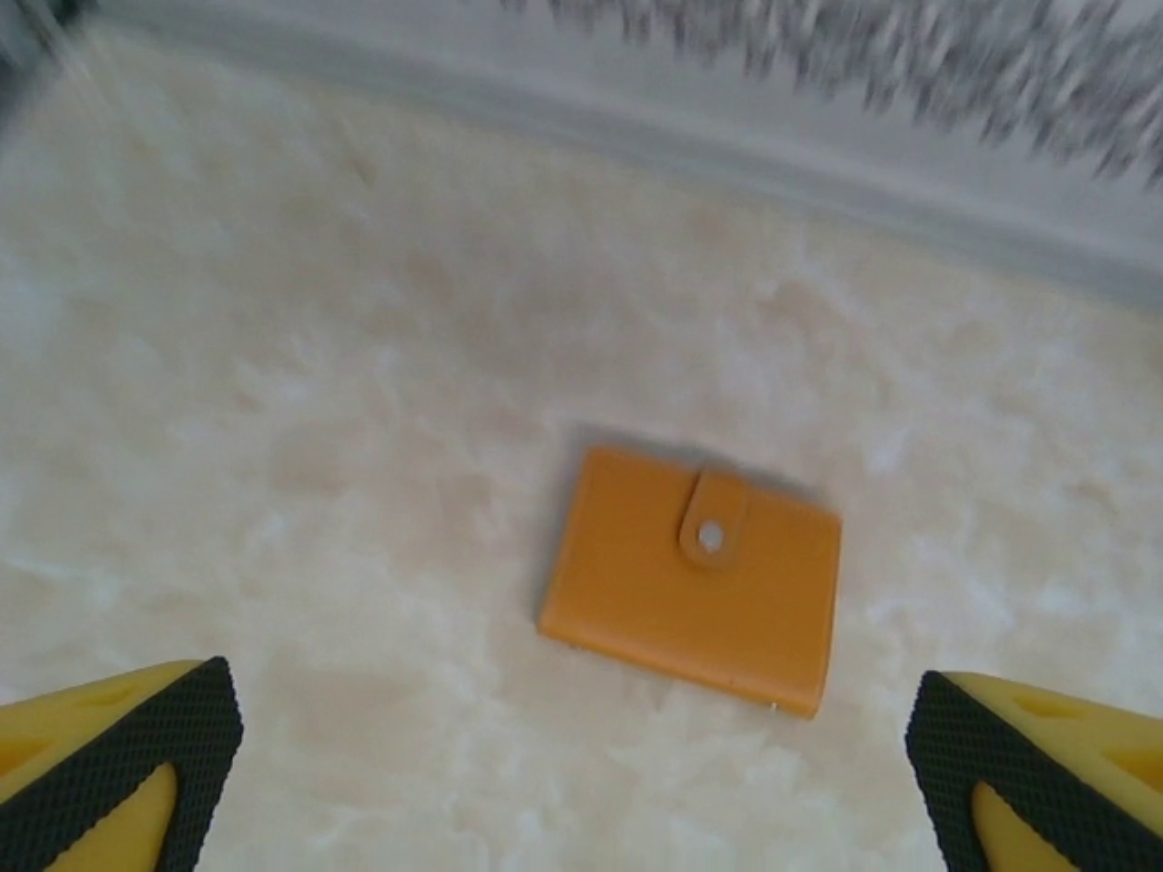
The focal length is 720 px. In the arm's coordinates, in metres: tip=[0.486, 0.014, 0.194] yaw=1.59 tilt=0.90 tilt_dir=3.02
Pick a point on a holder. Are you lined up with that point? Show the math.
Holder: at (693, 576)
Going straight down, the gripper lands at: (490, 745)
Error right in the image ≈ 0.070 m
Error up in the image ≈ 0.057 m
Image right, in the arm's axes = (cos(yaw), sin(yaw)) = (cos(1.59), sin(1.59)) = (-0.019, 1.000)
Image up, in the arm's axes = (-sin(yaw), cos(yaw)) = (-1.000, -0.019)
Move = error right · image right + error up · image up = 0.070 · (-0.019, 1.000) + 0.057 · (-1.000, -0.019) = (-0.058, 0.069) m
Target = tip + move = (0.486, 0.014) + (-0.058, 0.069) = (0.428, 0.083) m
Length of the move = √((-0.058)² + 0.069²) = 0.090 m
Lined up (within 0.02 m)? 0.090 ≥ 0.02, so no
